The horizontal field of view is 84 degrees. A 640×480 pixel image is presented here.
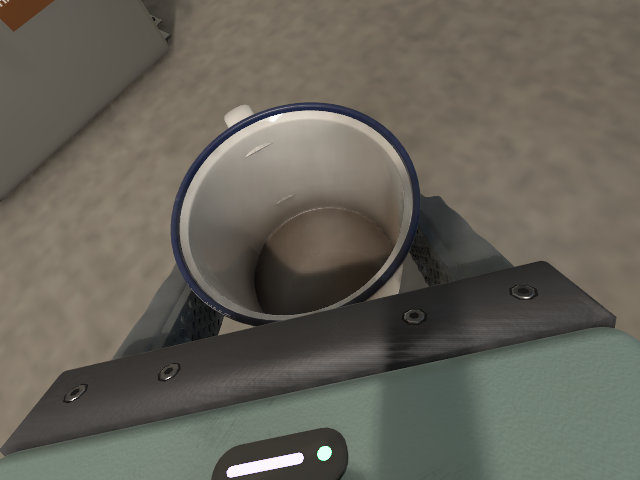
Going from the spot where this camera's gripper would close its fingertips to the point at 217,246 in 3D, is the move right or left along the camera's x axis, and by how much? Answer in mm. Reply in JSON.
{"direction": "left", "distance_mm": 40}

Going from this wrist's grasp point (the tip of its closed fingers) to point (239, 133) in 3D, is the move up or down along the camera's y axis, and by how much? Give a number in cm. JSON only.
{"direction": "up", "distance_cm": 3.3}

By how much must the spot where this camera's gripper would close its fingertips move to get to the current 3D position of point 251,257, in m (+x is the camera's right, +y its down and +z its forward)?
(-0.033, 0.020, 0.007)

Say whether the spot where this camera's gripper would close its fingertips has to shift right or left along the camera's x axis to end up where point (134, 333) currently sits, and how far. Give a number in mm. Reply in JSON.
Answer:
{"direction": "left", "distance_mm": 52}

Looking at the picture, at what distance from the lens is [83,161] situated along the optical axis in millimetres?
365

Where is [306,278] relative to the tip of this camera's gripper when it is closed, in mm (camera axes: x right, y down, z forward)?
(-2, 31, 6)

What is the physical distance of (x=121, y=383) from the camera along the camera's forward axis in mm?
72

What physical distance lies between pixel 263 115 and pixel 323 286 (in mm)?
92

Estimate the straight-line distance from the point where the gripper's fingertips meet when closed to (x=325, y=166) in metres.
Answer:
0.031

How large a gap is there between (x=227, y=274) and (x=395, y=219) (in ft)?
0.258

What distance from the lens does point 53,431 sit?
0.214ft

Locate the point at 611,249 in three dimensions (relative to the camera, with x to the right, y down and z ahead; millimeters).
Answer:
(201, 7, 243)

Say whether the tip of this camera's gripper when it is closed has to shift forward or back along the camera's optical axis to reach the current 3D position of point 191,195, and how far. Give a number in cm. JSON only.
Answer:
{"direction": "back", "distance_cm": 5.1}

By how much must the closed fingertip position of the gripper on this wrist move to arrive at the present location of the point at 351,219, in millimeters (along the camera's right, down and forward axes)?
(23, -2, 16)

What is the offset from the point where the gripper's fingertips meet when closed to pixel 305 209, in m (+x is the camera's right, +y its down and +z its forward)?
(-0.004, -0.008, 0.022)

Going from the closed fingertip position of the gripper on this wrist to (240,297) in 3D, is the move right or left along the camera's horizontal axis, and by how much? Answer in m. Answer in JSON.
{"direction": "left", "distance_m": 0.031}

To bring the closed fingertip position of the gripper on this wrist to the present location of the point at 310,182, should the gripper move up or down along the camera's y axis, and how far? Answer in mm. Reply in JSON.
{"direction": "up", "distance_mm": 20}

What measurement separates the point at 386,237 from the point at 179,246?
0.363 ft

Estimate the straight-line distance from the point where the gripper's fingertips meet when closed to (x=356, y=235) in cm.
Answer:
2.9

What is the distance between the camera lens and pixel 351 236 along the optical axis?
0.646 feet
